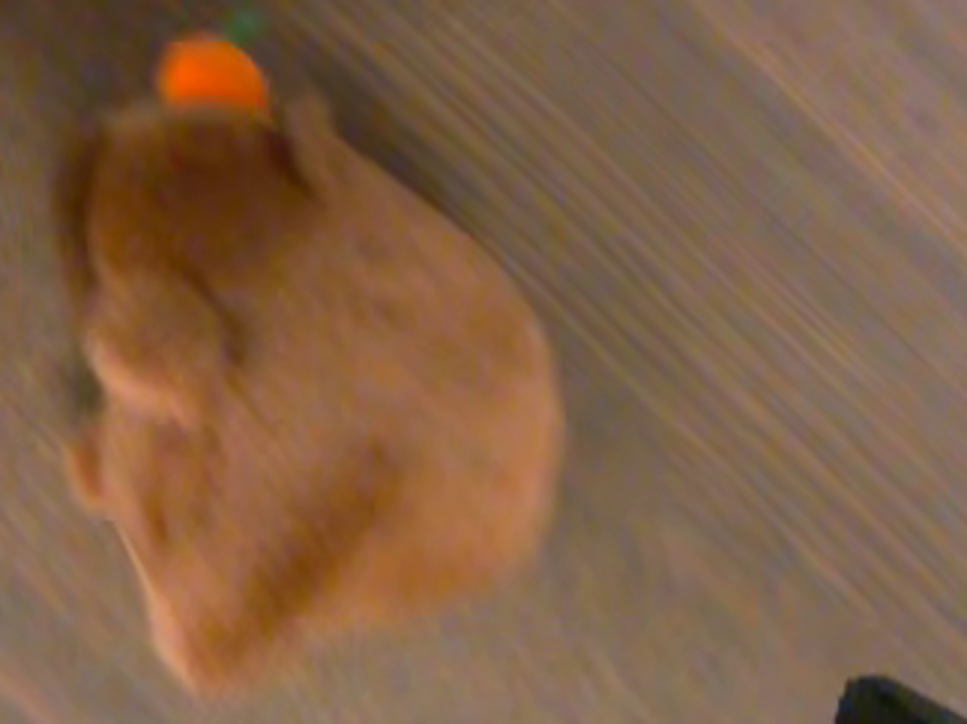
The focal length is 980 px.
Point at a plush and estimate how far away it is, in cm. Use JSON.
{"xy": [318, 444], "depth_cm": 15.9}
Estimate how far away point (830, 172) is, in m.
0.275
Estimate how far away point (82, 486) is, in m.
0.224
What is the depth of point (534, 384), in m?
0.197
